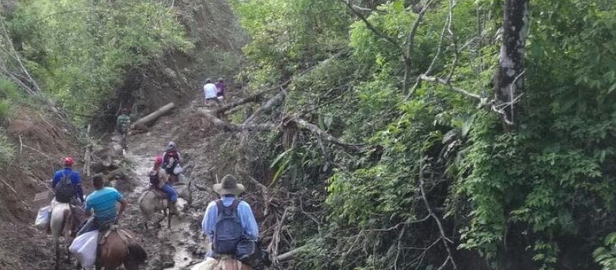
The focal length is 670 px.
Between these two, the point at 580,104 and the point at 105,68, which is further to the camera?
the point at 105,68

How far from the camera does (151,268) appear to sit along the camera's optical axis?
38.1 feet

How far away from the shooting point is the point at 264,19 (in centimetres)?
1643

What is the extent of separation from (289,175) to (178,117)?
35.7 ft

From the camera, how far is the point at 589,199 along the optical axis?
26.6 ft

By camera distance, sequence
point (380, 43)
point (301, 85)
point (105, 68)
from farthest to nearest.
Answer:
point (105, 68)
point (301, 85)
point (380, 43)

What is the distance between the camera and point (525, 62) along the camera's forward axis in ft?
28.3

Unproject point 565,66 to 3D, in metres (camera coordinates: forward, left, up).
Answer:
(8.67, -3.12, 0.82)

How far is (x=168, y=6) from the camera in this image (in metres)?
25.1

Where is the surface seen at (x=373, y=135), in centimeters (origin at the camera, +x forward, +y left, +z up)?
(1113, -104, -1)

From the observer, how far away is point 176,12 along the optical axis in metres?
26.0

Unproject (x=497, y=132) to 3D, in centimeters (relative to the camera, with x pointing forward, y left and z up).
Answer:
(871, -233, 3)

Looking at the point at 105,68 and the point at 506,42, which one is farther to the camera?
the point at 105,68

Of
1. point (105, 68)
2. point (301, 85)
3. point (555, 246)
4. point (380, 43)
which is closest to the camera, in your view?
point (555, 246)

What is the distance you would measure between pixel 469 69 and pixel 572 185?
222 centimetres

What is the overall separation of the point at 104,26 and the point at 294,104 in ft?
32.2

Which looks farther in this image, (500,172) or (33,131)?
(33,131)

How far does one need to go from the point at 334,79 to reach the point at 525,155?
5.59 m

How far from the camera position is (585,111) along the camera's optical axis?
8.37 meters

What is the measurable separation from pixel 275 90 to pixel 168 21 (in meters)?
8.30

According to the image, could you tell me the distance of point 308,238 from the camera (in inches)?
459

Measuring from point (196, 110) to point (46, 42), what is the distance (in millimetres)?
4919

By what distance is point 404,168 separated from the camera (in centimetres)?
986
